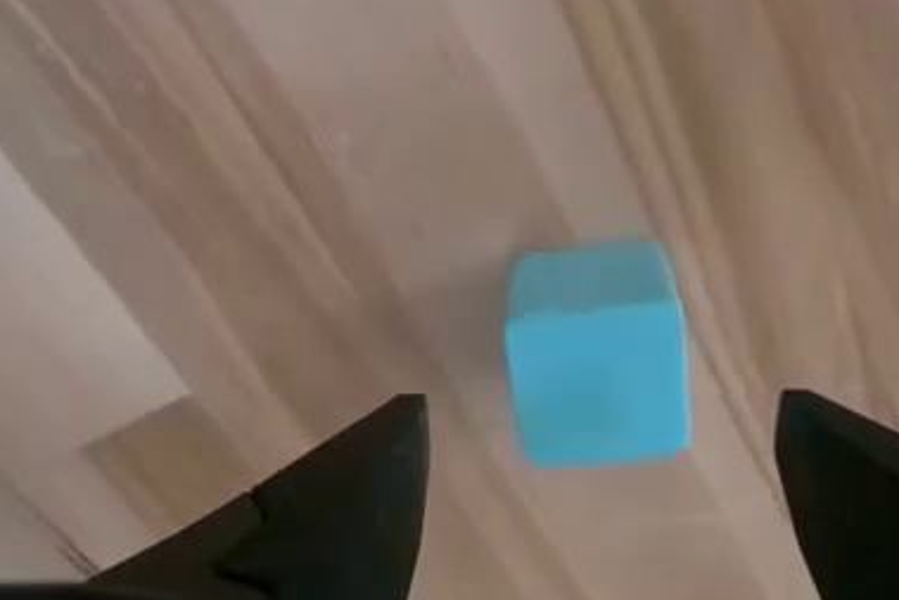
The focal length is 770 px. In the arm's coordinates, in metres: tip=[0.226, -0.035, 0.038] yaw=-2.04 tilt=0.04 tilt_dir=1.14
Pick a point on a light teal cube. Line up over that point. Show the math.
Light teal cube: pixel (594, 356)
Where the gripper would land: (608, 361)
Error right in the picture ≈ -0.003 m
Error up in the picture ≈ 0.001 m
Picture right, in the arm's axes = (cos(yaw), sin(yaw)) = (cos(-2.04), sin(-2.04)) = (-0.452, -0.892)
Picture up, in the arm's axes = (-sin(yaw), cos(yaw)) = (0.892, -0.452)
Move = error right · picture right + error up · picture up = -0.003 · (-0.452, -0.892) + 0.001 · (0.892, -0.452) = (0.002, 0.002) m
Goal = tip + move = (0.226, -0.035) + (0.002, 0.002) = (0.228, -0.033) m
Distance to move = √(0.002² + 0.002²) = 0.003 m
Already lined up (within 0.02 m)? 0.003 < 0.02, so yes
